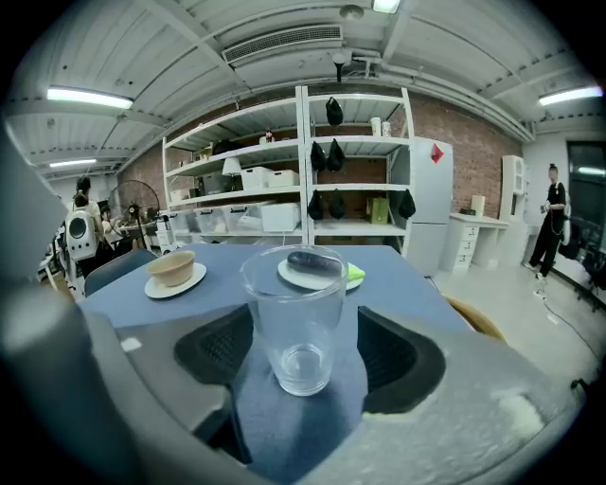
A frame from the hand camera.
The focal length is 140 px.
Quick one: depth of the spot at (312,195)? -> Around 4.0 feet.
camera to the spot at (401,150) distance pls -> 3.8 feet or so.
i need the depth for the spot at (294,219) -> It's roughly 4.3 feet from the lens.
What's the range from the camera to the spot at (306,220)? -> The camera is 4.3 feet from the spot at (306,220).
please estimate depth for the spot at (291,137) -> 5.4 feet or so.
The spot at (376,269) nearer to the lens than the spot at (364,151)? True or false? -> true
